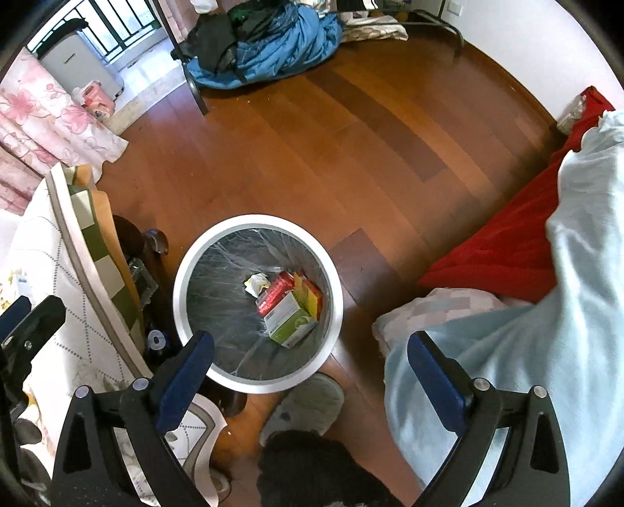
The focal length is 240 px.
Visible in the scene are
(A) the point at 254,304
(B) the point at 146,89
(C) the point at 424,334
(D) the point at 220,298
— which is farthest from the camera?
(B) the point at 146,89

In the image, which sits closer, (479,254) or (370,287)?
(479,254)

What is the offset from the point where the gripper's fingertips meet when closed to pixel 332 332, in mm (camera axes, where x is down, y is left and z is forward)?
(49, -28, 170)

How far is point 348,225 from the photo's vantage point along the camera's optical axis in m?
0.602

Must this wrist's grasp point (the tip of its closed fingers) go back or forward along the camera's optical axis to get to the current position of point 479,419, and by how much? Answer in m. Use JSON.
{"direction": "back", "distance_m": 0.083}

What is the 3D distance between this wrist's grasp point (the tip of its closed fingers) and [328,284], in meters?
0.188

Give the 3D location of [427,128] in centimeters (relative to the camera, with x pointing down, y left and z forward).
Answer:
(-45.4, -39.3, 64.0)

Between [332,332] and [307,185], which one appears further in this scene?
[307,185]

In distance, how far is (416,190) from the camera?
0.605 meters

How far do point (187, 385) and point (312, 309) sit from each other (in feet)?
1.221

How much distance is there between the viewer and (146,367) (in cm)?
30.3

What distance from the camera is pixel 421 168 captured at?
615mm

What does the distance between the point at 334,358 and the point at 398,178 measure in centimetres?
51.1

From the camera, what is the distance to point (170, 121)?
0.740 metres

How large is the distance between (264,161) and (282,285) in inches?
15.26

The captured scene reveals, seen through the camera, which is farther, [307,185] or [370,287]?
[307,185]

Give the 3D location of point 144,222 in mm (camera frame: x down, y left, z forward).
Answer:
(-144, 554, 661)

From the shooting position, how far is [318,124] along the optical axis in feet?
2.188

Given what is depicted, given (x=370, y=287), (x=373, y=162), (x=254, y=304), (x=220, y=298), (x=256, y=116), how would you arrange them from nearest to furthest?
(x=220, y=298) → (x=254, y=304) → (x=370, y=287) → (x=373, y=162) → (x=256, y=116)

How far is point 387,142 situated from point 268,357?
0.663m

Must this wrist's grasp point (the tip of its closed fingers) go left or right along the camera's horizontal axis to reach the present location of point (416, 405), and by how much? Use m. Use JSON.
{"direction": "right", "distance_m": 0.069}

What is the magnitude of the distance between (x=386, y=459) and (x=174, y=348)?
658 millimetres

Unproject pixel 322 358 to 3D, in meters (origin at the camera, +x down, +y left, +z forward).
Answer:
(0.121, -0.016, 0.293)

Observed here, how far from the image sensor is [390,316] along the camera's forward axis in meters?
0.327

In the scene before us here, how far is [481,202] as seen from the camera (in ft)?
1.916

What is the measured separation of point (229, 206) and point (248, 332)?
1.200ft

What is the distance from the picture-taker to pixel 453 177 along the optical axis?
0.604m
